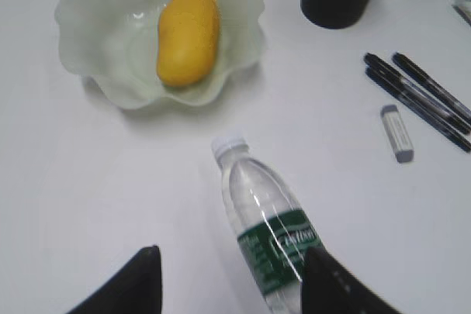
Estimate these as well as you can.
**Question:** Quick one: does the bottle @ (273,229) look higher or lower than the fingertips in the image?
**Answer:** In the image, the bottle @ (273,229) appears higher than the fingertips.

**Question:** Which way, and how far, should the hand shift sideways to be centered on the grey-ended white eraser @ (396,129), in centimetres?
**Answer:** From here, 16.8 cm right.

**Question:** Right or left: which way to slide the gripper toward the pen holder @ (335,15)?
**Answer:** right

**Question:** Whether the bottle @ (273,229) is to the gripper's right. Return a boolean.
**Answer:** true

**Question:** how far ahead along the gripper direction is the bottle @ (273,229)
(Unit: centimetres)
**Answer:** About 16.3 cm.

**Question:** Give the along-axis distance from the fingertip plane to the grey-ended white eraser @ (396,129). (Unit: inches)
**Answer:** Looks like 10.8 in.

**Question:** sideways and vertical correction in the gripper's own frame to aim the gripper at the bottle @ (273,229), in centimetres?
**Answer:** Move 3.6 cm right and 7.2 cm down.

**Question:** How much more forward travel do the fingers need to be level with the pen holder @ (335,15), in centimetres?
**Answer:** I'd say 38.3 cm.

